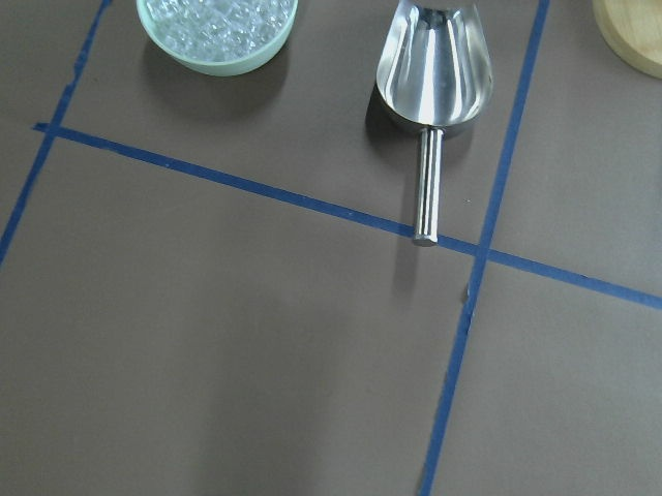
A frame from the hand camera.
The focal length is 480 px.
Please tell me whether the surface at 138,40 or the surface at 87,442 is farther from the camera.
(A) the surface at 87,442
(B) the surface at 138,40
B

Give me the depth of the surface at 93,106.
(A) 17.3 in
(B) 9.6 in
A

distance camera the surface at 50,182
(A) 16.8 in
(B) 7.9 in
A

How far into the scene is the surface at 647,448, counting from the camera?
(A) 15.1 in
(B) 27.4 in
A

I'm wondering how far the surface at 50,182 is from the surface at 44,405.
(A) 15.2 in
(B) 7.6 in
B

